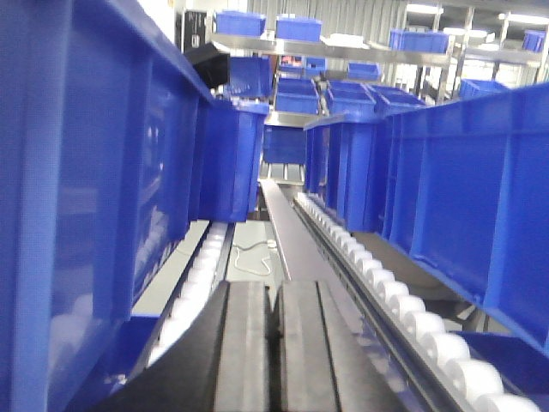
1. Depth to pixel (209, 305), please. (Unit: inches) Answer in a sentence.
Pixel (209, 305) has a depth from the camera of 3.7 inches.
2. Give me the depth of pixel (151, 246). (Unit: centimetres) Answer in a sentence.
Looking through the camera, pixel (151, 246) is about 32.6 centimetres away.
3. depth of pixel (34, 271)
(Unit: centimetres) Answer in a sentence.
The estimated depth of pixel (34, 271) from the camera is 13.8 centimetres.
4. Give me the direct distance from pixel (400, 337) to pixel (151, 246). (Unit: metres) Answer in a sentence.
The actual distance between pixel (400, 337) and pixel (151, 246) is close to 0.209 metres.
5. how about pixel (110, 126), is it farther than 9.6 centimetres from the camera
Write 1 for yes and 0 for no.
1
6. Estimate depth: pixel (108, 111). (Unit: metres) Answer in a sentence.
The estimated depth of pixel (108, 111) from the camera is 0.196 metres.
